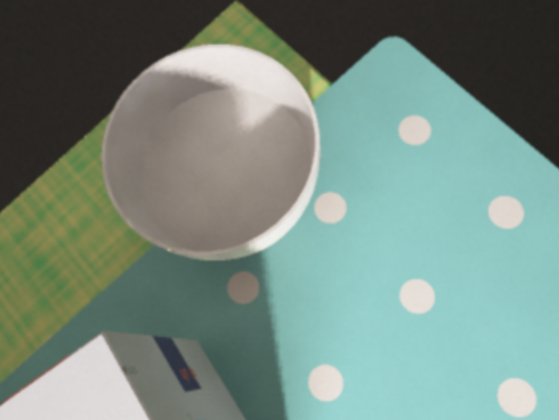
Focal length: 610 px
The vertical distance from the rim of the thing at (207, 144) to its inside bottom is 0.038 m.
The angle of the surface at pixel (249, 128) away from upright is 90 degrees.
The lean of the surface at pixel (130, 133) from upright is 6 degrees.
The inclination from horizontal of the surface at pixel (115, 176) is 87 degrees.
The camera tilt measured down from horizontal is 75 degrees.
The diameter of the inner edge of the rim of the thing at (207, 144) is 0.099 m.
